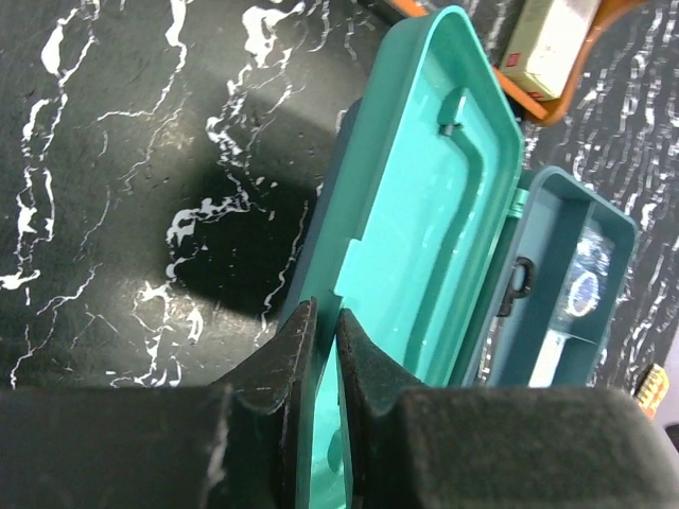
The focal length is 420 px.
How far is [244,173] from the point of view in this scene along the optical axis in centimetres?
30.7

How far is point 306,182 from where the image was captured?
1.092 feet

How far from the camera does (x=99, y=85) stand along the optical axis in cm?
25.3

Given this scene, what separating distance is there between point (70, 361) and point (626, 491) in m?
0.319

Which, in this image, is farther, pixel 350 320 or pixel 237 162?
pixel 237 162

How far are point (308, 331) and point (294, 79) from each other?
254 mm

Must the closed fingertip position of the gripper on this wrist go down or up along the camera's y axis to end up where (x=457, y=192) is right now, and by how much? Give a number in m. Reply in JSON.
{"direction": "up", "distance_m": 0.054}

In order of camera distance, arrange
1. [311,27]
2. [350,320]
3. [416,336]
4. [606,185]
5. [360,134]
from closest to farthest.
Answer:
[350,320]
[360,134]
[416,336]
[311,27]
[606,185]

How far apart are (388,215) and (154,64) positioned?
0.194 meters

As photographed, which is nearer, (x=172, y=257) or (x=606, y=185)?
(x=172, y=257)

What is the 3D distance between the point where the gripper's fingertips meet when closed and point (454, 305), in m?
0.119

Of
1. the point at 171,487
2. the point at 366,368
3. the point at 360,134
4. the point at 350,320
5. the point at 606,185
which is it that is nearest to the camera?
the point at 171,487

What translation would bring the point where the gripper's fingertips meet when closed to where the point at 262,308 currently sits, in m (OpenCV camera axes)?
(-0.054, 0.022, 0.186)

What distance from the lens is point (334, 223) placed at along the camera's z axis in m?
0.140

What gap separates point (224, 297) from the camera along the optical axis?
0.318 metres

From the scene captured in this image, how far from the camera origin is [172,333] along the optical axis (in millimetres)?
304

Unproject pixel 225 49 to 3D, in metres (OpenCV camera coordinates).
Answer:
(-0.073, -0.143, 0.284)

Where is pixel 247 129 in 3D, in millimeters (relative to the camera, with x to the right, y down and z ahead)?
(-61, -93, 302)

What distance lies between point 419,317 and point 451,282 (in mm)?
27

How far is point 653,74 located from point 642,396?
507mm

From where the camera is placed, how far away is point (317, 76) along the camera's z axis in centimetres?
32.0

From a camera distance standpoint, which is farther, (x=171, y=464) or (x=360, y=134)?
(x=360, y=134)

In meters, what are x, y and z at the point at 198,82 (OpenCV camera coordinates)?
(-0.090, -0.119, 0.280)

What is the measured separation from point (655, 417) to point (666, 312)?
0.205m

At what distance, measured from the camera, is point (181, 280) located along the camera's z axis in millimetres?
300

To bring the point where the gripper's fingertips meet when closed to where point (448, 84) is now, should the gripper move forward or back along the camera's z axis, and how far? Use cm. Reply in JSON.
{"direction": "forward", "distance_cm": 3.9}

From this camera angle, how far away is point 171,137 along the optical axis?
10.97 inches
